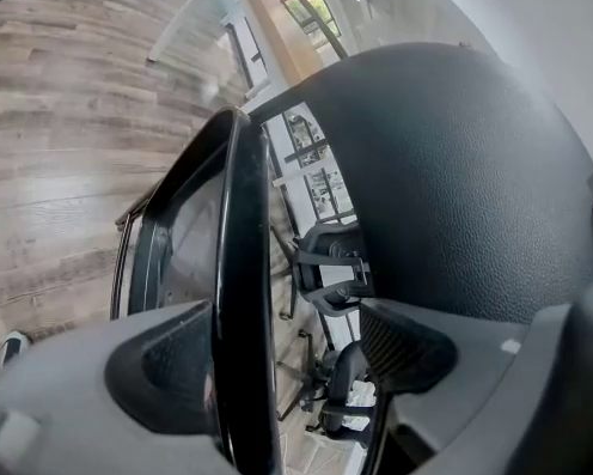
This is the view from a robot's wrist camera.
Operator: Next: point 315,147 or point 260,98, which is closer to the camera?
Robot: point 260,98
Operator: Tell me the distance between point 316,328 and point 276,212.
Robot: 1.09m
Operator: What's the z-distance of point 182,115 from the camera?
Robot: 0.80m
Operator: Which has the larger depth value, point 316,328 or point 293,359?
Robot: point 316,328
